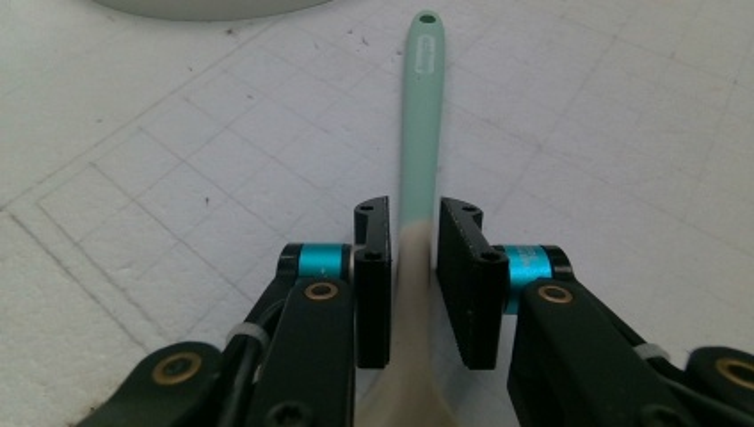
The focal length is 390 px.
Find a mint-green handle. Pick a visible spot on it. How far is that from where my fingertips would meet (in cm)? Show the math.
Where the fingertips would meet: at (410, 239), depth ≈ 11.4 cm
Mint-green handle: at (422, 72), depth ≈ 14.9 cm
Ahead = object depth − fingertip depth = 14.9 − 11.4 = 3.5 cm
Right of the fingertips ≈ 0.8 cm
Down from the fingertips ≈ -6.2 cm
Total distance = √(ahead² + right² + down²) = √(3.5² + 0.8² + (-6.2)²) = 7.2 cm
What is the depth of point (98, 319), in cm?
10.2
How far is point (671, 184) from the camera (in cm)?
12.7
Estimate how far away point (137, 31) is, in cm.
16.7
